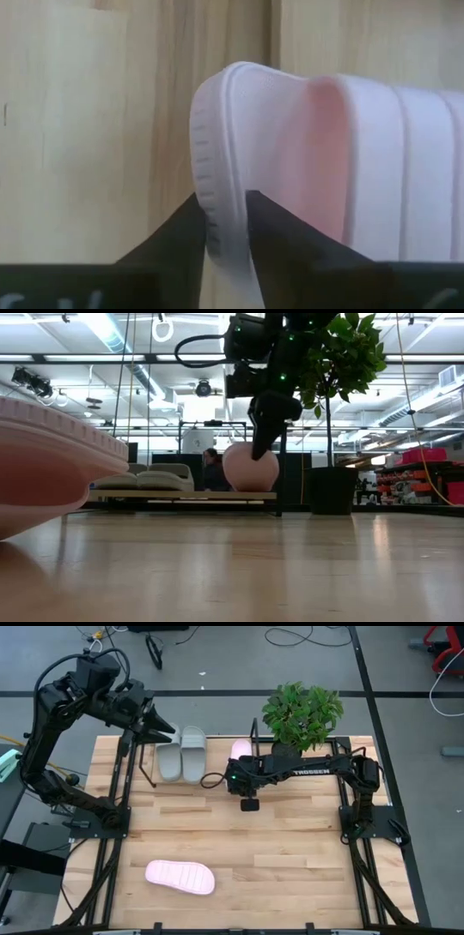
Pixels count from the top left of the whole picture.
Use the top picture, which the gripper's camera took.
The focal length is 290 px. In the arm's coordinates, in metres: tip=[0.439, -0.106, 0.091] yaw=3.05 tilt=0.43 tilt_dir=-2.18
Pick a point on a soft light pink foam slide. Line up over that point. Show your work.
Soft light pink foam slide: at (336, 159)
Where the gripper would land: (229, 200)
Gap right in the picture: about 0.047 m
Gap up in the picture: about 0.016 m
Picture right, in the arm's axes = (cos(yaw), sin(yaw)) = (cos(3.05), sin(3.05)) = (-0.996, 0.091)
Picture up, in the arm's axes = (-sin(yaw), cos(yaw)) = (-0.091, -0.996)
Move = gap right * picture right + gap up * picture up = 0.047 * (-0.996, 0.091) + 0.016 * (-0.091, -0.996) = (-0.048, -0.012) m
Target = tip + move = (0.439, -0.106) + (-0.048, -0.012) = (0.391, -0.118) m
Length of the move = sqrt((-0.048)^2 + (-0.012)^2) = 0.049 m
Already lined up (within 0.02 m)? 0.049 >= 0.02, so no
